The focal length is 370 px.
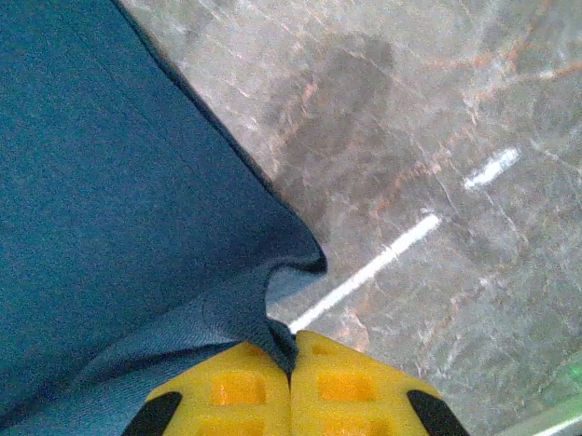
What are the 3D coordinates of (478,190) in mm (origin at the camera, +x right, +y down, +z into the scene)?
(70, -10, 136)

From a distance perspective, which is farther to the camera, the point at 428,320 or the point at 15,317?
the point at 15,317

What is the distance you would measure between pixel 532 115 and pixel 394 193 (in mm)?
53

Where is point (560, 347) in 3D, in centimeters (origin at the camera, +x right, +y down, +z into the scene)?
(11.6, 5.6, 15.6)

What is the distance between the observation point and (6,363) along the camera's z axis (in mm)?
202

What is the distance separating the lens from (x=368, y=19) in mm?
120

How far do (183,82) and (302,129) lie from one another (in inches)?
1.91

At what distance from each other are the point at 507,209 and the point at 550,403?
0.101 meters

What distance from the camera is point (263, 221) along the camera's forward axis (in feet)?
0.499

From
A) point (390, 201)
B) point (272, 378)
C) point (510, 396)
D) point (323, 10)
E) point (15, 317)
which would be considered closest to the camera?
point (272, 378)

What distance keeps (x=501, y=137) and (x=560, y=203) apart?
35 mm

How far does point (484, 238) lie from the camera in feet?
0.468

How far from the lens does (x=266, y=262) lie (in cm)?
15.6

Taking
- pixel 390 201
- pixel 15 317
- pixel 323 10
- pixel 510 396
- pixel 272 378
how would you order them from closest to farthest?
pixel 272 378
pixel 323 10
pixel 390 201
pixel 510 396
pixel 15 317

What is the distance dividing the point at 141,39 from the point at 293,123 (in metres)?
0.064

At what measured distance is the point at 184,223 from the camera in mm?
158

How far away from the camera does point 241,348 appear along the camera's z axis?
8.0 centimetres

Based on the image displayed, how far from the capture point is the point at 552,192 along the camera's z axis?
13.3 centimetres

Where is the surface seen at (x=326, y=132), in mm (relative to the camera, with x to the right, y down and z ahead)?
(13, -32, 136)

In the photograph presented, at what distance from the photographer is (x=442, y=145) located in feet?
0.433

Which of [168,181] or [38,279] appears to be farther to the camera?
[38,279]

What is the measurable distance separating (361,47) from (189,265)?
0.115 meters

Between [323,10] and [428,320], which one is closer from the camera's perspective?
[323,10]
